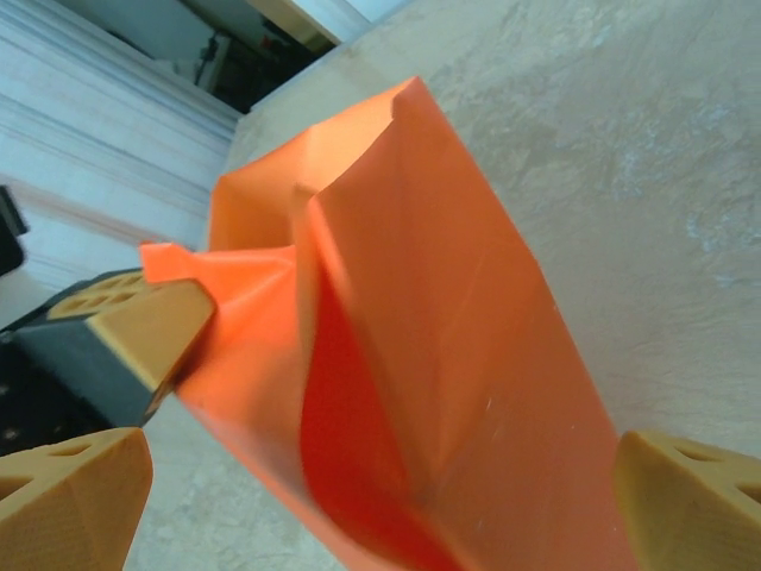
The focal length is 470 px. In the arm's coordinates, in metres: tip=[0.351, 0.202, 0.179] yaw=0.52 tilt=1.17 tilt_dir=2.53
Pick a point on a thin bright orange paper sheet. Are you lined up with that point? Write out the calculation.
Thin bright orange paper sheet: pixel (363, 213)
Going straight down, the gripper lands at: (662, 502)
Offset right in the image ≈ 0.008 m, ignoring height (the point only appears left of the landing spot because of the viewpoint)
Offset up in the image ≈ 0.047 m
Image right, in the arm's axes = (cos(yaw), sin(yaw)) = (cos(0.52), sin(0.52)) = (0.868, 0.497)
Image up, in the arm's axes = (-sin(yaw), cos(yaw)) = (-0.497, 0.868)
Move = offset right × image right + offset up × image up = 0.008 × (0.868, 0.497) + 0.047 × (-0.497, 0.868) = (-0.016, 0.045) m
Goal = tip + move = (0.351, 0.202) + (-0.016, 0.045) = (0.335, 0.247) m
Distance to move = √((-0.016)² + 0.045²) = 0.048 m
Lined up (within 0.02 m)? 0.048 ≥ 0.02, so no
